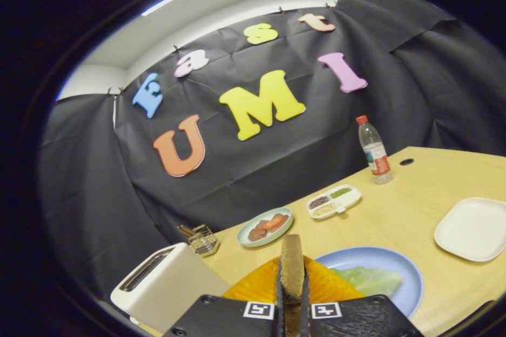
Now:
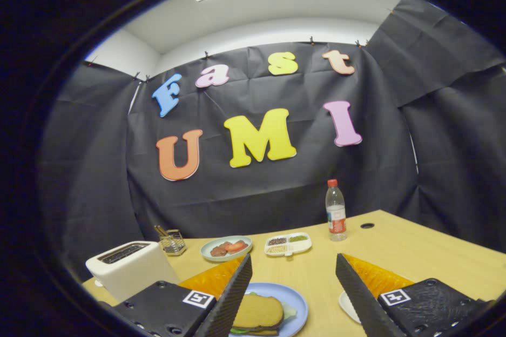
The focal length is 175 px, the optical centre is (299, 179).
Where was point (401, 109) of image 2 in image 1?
[393, 53]
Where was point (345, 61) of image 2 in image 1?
[322, 20]
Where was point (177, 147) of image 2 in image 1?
[177, 140]
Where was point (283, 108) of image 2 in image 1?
[277, 70]
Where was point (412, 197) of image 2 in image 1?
[433, 132]
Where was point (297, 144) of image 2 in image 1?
[304, 99]
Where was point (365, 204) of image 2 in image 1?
[391, 145]
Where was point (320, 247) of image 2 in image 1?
[370, 193]
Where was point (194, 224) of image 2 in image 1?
[219, 214]
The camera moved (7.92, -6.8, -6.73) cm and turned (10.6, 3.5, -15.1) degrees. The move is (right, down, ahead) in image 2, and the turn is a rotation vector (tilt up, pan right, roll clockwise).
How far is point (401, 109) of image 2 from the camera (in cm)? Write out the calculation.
Same point in image 1: (393, 53)
Lens distortion: too large to triangulate
Depth by eye ~ 91.9 cm
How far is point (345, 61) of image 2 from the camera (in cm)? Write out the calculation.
Same point in image 1: (322, 20)
Lens distortion: too large to triangulate
Depth by eye ~ 93.9 cm
